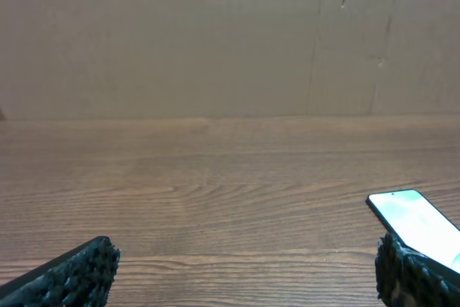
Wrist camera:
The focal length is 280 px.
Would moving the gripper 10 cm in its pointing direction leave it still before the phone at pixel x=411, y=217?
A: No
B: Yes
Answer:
B: Yes
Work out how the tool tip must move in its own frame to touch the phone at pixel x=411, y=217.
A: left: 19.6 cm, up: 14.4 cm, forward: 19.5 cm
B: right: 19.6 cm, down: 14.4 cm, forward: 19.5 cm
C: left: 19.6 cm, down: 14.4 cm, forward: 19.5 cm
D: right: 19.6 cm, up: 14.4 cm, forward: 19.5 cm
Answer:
B: right: 19.6 cm, down: 14.4 cm, forward: 19.5 cm
